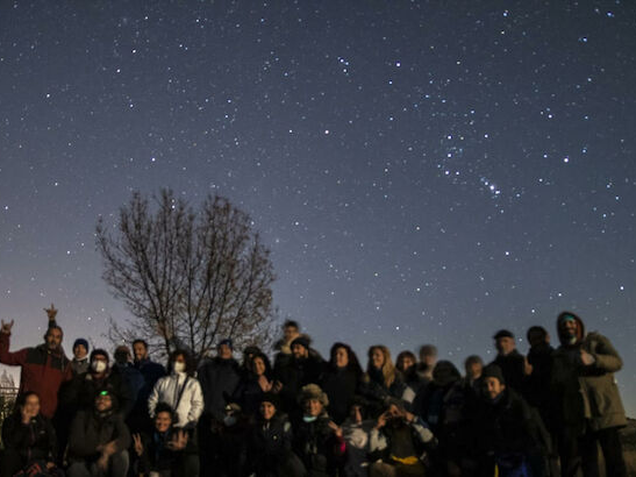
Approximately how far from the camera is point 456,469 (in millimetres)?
5866

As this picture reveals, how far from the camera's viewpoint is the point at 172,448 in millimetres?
6827

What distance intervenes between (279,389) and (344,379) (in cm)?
80

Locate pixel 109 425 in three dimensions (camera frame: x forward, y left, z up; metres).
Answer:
(6.99, 2.46, -2.21)

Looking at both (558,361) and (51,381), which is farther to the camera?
(51,381)

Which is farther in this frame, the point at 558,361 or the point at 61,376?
the point at 61,376

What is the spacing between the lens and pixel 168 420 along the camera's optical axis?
7047 millimetres

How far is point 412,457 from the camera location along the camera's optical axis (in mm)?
6210

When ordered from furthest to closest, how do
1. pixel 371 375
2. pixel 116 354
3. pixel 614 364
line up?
pixel 116 354, pixel 371 375, pixel 614 364

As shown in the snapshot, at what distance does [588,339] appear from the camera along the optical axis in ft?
20.1

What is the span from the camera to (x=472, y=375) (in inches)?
266

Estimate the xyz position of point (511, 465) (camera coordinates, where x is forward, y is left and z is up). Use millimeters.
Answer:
(5709, -1878, -2213)

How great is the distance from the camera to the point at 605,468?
5.97 metres

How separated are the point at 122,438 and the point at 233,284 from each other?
1047 cm

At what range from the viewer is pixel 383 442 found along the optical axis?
634cm

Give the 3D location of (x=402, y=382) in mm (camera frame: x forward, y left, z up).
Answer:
(6839, -988, -1673)

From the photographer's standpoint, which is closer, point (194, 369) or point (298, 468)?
point (298, 468)

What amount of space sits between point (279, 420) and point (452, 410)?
1976 mm

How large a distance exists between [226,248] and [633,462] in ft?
37.8

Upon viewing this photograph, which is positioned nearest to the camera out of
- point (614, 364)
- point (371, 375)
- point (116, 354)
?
point (614, 364)

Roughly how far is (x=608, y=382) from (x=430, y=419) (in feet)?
6.15

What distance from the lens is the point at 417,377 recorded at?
6.97m

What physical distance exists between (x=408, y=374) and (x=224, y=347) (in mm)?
2443
